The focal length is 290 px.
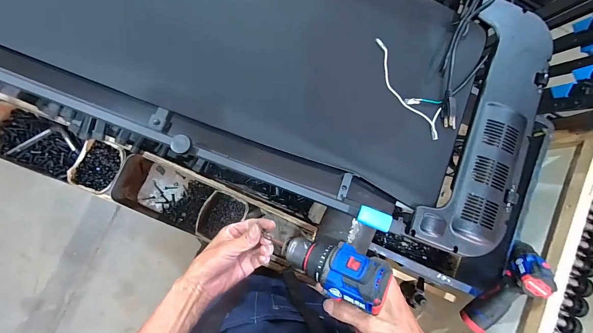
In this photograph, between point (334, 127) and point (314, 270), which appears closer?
point (314, 270)

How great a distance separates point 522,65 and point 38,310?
1.816 meters

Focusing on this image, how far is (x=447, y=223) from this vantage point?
1.625ft

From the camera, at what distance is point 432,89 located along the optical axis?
1.783ft

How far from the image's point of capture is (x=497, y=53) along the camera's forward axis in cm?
54.7

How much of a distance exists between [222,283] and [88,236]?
1.157m

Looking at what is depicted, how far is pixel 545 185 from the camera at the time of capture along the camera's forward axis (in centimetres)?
78.5

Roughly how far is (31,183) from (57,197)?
13.3 centimetres

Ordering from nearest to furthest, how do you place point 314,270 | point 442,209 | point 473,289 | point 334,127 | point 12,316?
1. point 314,270
2. point 442,209
3. point 334,127
4. point 473,289
5. point 12,316

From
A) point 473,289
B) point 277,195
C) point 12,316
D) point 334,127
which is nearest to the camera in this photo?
point 334,127

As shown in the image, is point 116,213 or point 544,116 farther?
point 116,213

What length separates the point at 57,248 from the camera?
1.259m

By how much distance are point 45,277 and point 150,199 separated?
904 millimetres

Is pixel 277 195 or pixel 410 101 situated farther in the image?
pixel 277 195

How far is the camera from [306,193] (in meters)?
0.498

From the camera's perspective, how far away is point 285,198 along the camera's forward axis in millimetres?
835

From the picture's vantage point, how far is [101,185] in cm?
72.2

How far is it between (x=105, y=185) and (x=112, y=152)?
0.083 metres

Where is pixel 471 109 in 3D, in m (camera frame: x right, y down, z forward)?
(0.327, -0.106, 0.548)

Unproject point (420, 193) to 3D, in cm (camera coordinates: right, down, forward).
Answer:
(22.5, 4.9, 53.3)

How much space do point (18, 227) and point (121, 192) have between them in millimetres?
932

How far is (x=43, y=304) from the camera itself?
121.9 centimetres

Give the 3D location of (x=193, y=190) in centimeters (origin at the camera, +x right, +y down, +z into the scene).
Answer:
(-27.6, 6.5, 78.5)
